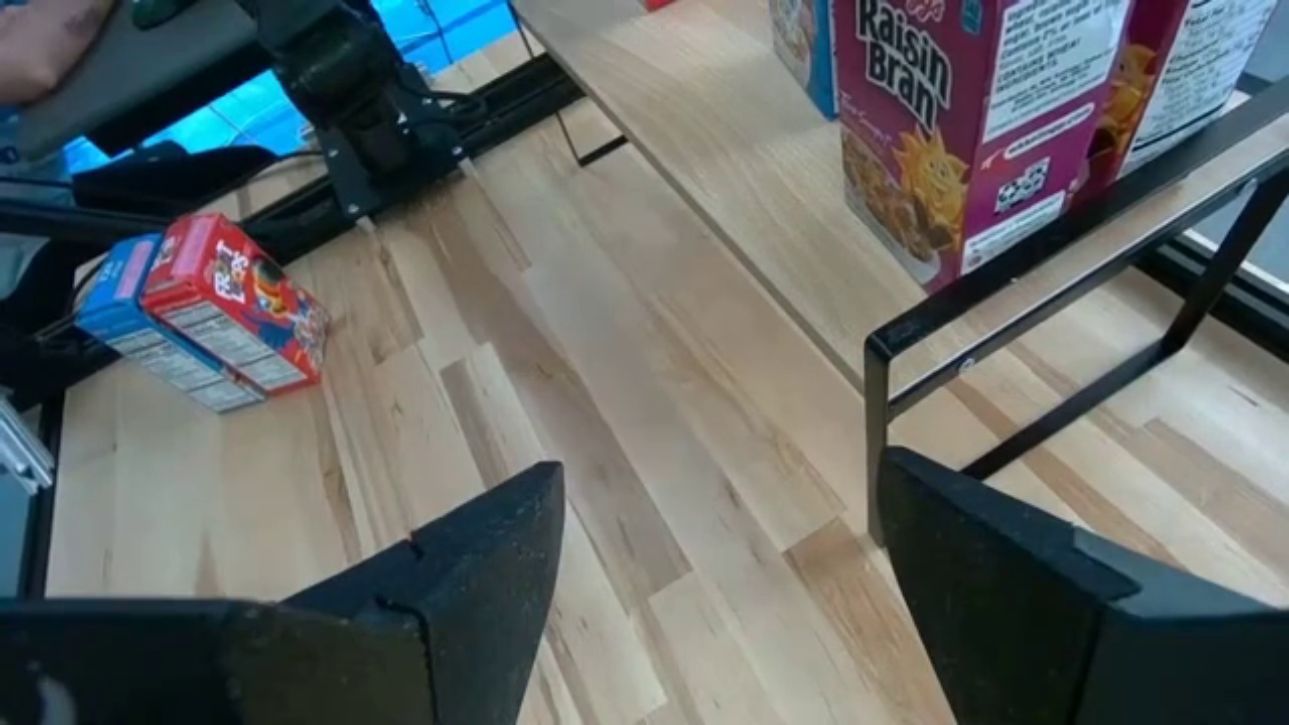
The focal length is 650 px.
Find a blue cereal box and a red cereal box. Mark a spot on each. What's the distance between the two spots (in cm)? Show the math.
Blue cereal box: pixel (113, 319), depth: about 42.4 cm
Red cereal box: pixel (222, 293), depth: about 43.8 cm
Difference in the image plane: about 6.6 cm
Depth difference = 43.8 - 42.4 = 1.4 cm
Straight-line distance = sqrt(difference in the image plane^2 + depth difference^2) = sqrt(6.6^2 + 1.4^2) = 6.7 cm
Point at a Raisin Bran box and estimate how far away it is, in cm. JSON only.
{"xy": [973, 77], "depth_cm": 15.6}
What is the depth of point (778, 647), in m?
0.324
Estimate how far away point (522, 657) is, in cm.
8.5
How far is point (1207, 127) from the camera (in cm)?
20.9
